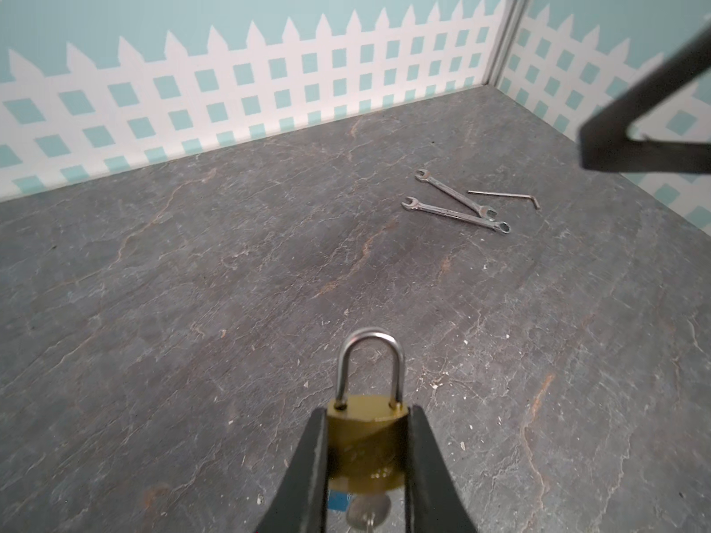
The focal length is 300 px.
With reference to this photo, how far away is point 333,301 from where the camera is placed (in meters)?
0.373

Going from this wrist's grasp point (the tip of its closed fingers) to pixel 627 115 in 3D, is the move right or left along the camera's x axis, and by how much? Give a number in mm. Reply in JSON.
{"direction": "right", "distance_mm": 92}

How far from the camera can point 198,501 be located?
10.39 inches

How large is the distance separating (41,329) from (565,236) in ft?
2.262

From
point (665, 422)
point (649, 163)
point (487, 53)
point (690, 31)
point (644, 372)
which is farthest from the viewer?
point (487, 53)

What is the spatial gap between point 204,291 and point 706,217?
79.5cm

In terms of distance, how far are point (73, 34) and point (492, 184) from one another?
0.636 meters

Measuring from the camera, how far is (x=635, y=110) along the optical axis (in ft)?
0.319

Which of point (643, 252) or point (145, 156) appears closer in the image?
point (643, 252)

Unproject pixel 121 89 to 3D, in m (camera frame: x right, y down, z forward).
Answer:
(-0.352, -0.249, 0.449)

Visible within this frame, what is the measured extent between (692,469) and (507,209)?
0.341 metres

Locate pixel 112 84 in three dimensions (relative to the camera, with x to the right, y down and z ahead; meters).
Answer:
(-0.357, -0.251, 0.440)

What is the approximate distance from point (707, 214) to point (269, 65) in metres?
0.787

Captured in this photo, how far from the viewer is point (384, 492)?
0.208 ft

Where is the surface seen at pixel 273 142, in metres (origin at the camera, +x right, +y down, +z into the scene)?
(-0.151, -0.216, 0.550)

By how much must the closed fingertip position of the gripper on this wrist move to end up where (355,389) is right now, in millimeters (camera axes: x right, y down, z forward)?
(-1, 73, 221)

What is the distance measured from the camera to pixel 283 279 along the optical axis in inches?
15.31

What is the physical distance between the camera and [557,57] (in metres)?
0.610

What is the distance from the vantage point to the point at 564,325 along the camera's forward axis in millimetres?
364

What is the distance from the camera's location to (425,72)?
66.7cm

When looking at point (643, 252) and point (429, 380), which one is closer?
point (429, 380)

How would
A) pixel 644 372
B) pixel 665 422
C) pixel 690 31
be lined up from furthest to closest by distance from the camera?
pixel 690 31 > pixel 644 372 > pixel 665 422

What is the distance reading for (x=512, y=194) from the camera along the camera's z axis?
19.33 inches

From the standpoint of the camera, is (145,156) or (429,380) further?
(145,156)

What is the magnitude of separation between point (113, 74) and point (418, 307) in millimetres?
533

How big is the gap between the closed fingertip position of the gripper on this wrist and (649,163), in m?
0.133

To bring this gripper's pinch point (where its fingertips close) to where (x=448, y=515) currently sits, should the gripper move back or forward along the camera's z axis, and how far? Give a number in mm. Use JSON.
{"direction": "back", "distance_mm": 40}
